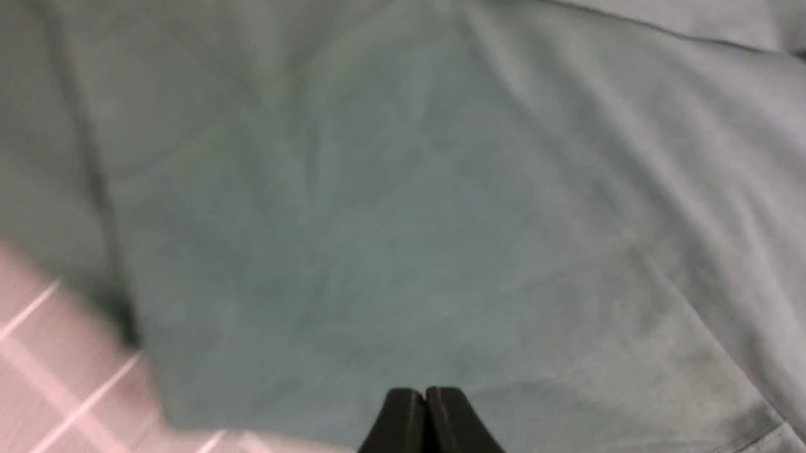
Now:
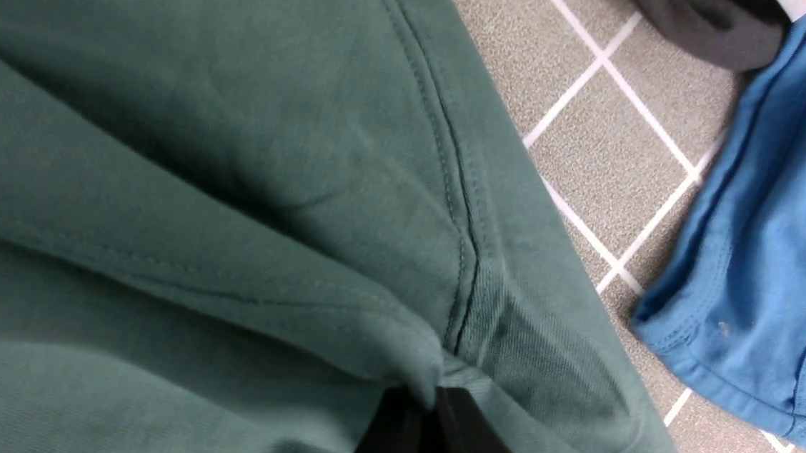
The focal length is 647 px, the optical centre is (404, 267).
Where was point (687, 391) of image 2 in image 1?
out of view
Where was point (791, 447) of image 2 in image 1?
out of view
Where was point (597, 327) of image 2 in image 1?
out of view
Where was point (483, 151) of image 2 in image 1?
out of view
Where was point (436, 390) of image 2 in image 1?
on the gripper
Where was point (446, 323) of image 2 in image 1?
out of view
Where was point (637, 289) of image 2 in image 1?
out of view
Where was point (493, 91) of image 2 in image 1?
out of view
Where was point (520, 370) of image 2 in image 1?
out of view
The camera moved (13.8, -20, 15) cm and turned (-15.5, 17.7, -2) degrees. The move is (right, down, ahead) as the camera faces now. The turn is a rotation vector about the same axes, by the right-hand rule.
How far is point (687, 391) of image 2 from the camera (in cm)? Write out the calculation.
Match in image 1: out of view, so can't triangulate
Depth ≈ 21.6 cm
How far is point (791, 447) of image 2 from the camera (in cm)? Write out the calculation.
Match in image 1: out of view, so can't triangulate
Depth ≈ 23.2 cm
